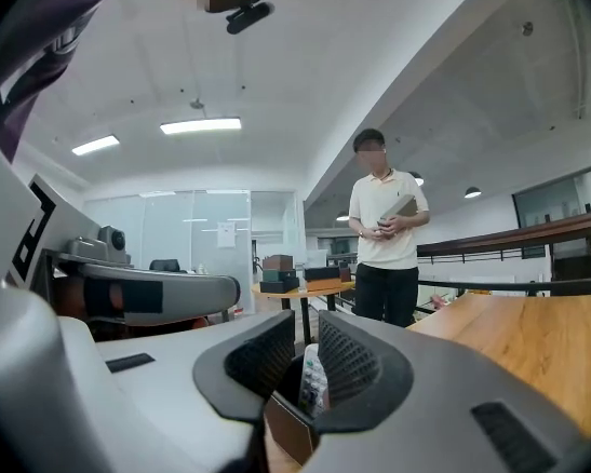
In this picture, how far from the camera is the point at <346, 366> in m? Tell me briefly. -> 0.07 m from the camera.
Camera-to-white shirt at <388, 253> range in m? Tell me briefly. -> It's roughly 0.80 m from the lens.
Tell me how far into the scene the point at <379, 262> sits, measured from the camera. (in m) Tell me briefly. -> I'd say 0.82 m.
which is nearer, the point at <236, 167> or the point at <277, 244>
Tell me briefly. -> It looks like the point at <236, 167> is nearer.
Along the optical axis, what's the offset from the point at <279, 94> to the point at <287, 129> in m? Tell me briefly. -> It's 0.66 m deeper.
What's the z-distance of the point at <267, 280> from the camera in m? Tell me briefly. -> That's 1.12 m.
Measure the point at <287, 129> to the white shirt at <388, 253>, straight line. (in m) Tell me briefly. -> Straight line: 2.89 m.
